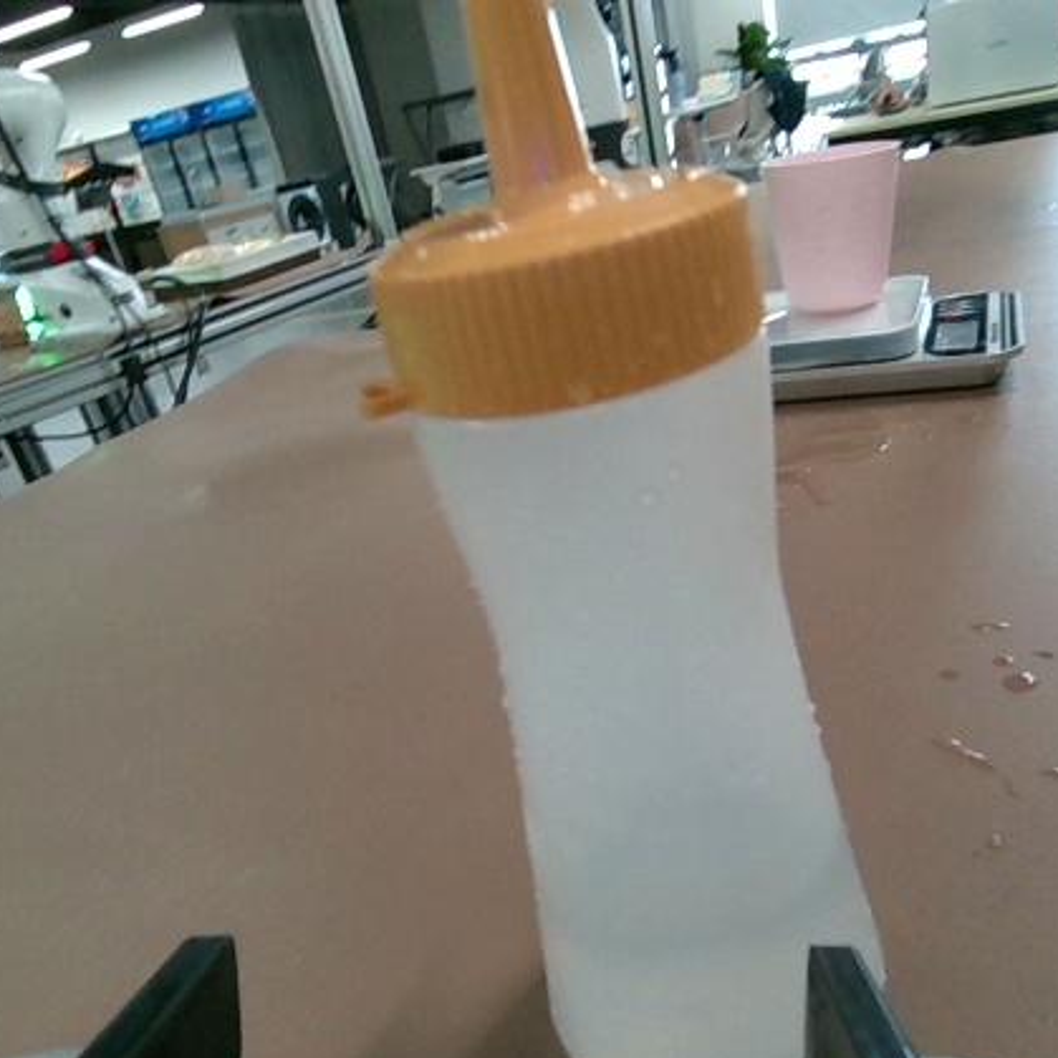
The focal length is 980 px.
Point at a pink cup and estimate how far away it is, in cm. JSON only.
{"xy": [832, 195], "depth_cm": 52.6}
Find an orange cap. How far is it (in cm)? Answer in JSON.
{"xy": [592, 289], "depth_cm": 11.2}
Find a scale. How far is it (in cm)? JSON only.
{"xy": [910, 342], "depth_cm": 52.3}
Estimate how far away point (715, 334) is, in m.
0.120
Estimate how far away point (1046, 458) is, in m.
0.423
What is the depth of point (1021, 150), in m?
1.376
